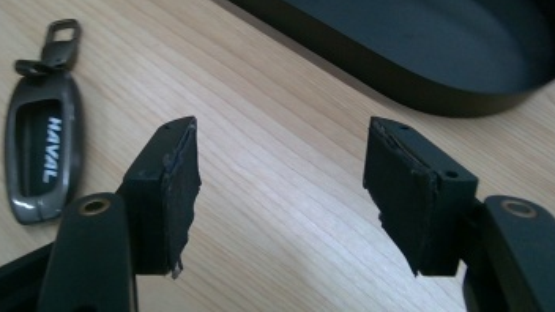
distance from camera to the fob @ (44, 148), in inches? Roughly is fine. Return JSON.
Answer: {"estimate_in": 7}
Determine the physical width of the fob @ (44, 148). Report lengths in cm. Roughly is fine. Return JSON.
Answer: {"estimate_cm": 4}
